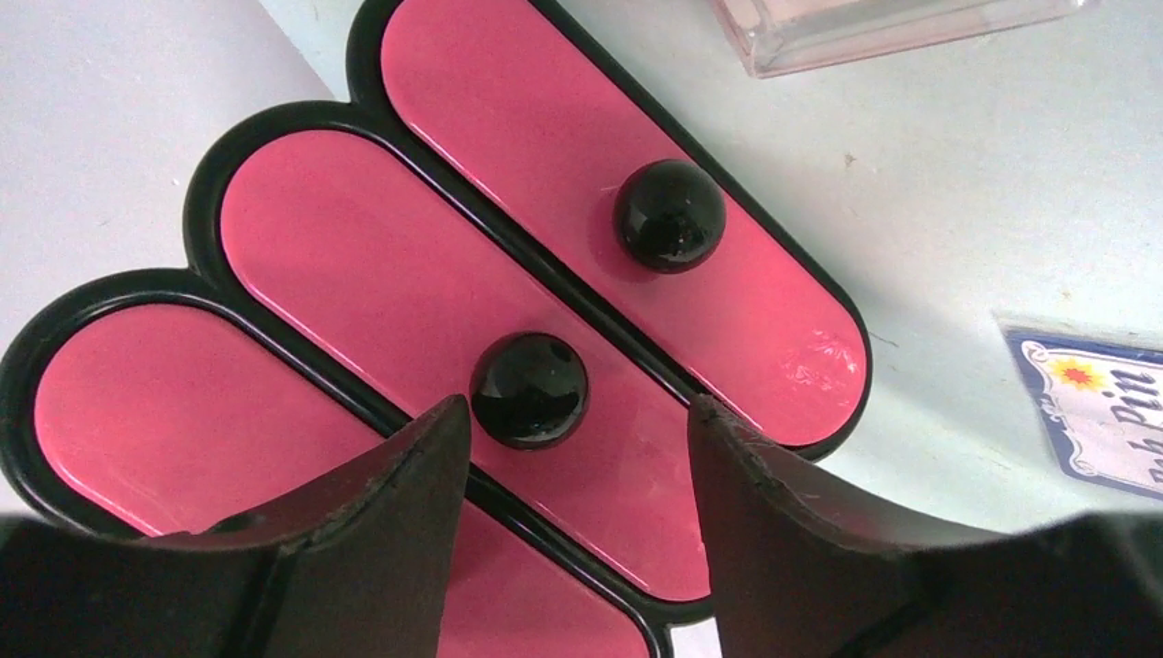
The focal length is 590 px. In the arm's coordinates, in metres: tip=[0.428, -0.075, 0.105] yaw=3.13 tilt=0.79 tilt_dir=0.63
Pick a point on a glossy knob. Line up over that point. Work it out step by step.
Glossy knob: pixel (668, 206)
Where the gripper would land: (578, 401)
Offset right in the picture ≈ -0.013 m (measured in the arm's xy plane; from this camera angle, the point appears right of the landing spot)
Offset up in the picture ≈ 0.012 m
Picture right, in the arm's axes = (cos(yaw), sin(yaw)) = (cos(3.13), sin(3.13)) = (-1.000, 0.012)
Picture up, in the arm's axes = (-sin(yaw), cos(yaw)) = (-0.012, -1.000)
Move = offset right * picture right + offset up * picture up = -0.013 * (-1.000, 0.012) + 0.012 * (-0.012, -1.000) = (0.013, -0.012) m
Goal = tip + move = (0.428, -0.075) + (0.013, -0.012) = (0.441, -0.087) m
Length of the move = sqrt(0.013^2 + (-0.012)^2) = 0.018 m
Lined up already (within 0.02 m)? 0.018 < 0.02, so yes
